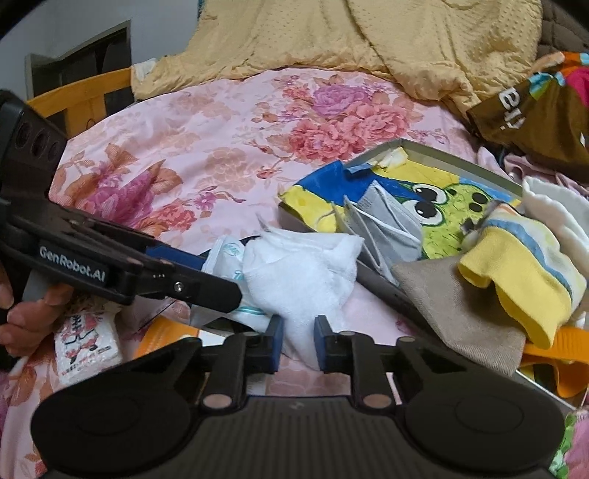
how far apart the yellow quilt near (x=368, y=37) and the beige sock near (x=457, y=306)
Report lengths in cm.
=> 74.9
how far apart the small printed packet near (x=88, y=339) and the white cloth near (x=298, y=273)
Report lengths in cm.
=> 14.1
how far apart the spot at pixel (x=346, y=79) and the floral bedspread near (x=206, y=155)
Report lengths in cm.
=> 42.9
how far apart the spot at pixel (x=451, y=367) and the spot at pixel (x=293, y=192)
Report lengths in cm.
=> 24.9
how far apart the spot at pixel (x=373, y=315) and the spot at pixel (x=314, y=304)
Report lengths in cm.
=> 7.0
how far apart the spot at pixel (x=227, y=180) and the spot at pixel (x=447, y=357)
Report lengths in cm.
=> 34.2
